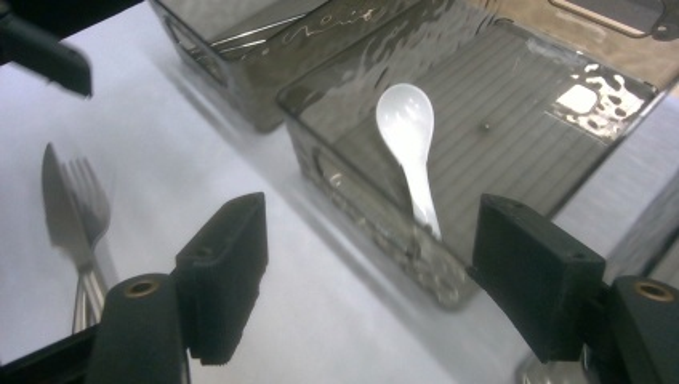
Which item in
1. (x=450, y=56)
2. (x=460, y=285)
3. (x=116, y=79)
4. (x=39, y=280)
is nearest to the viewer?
(x=460, y=285)

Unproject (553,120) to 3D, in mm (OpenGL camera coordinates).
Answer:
(167, 56, -270)

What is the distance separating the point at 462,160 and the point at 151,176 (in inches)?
9.54

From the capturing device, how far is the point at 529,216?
84 millimetres

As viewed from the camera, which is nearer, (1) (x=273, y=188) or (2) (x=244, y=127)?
(1) (x=273, y=188)

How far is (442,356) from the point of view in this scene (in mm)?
196

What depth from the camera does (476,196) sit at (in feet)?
0.80

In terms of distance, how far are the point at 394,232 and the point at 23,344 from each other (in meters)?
0.24

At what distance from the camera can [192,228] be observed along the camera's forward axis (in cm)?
25.1

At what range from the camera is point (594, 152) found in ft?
0.83

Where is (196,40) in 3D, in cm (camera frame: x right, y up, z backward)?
(-10.2, 10.8, -24.6)

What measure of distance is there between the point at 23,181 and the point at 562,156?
1.399ft

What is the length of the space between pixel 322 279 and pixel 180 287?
0.17 meters

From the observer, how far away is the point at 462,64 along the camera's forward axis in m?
0.31

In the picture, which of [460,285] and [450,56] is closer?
[460,285]

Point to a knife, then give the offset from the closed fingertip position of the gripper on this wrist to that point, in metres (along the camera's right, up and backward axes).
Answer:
(53,199), offset (-0.219, 0.001, -0.142)

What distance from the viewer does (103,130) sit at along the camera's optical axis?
308mm

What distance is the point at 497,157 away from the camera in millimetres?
257

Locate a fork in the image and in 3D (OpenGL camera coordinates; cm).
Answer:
(90,192), at (-19.7, -0.1, -27.4)
